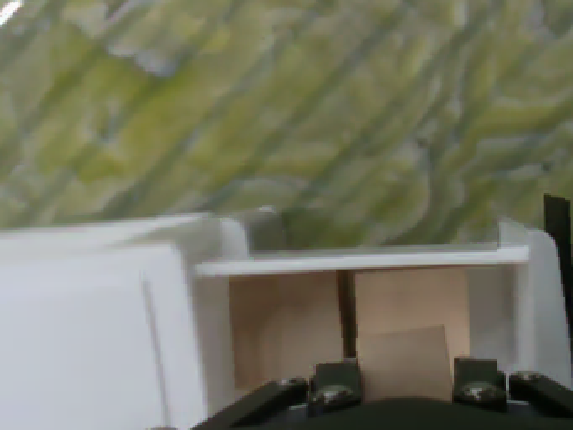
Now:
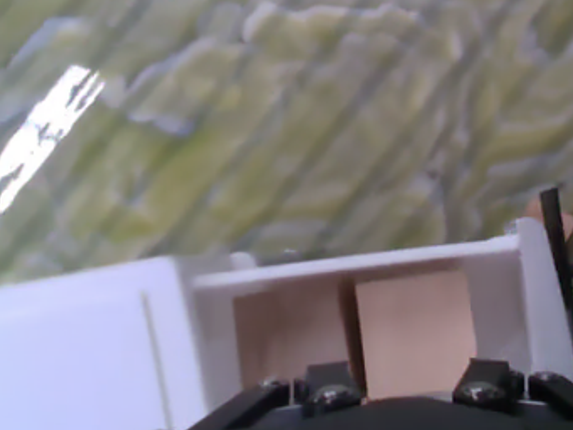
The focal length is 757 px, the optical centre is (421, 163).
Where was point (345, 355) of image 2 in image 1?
[340, 344]
